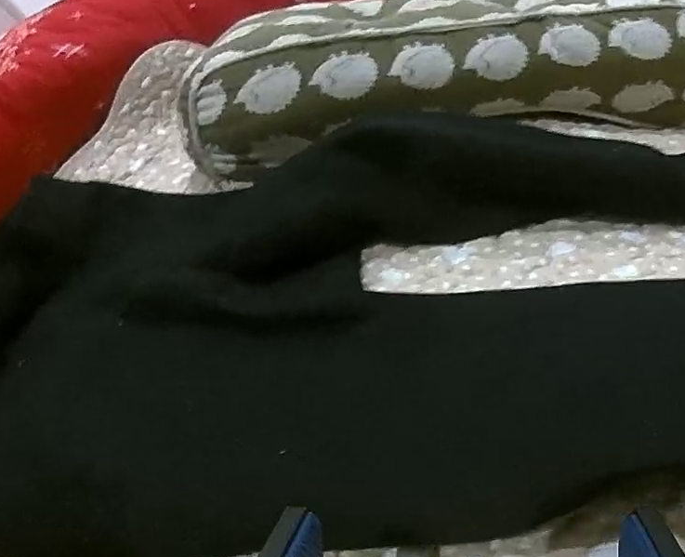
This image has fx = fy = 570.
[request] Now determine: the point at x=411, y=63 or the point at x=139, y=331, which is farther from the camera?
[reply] the point at x=411, y=63
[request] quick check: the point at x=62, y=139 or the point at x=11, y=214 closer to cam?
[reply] the point at x=11, y=214
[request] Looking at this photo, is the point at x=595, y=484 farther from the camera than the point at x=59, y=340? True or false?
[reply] false
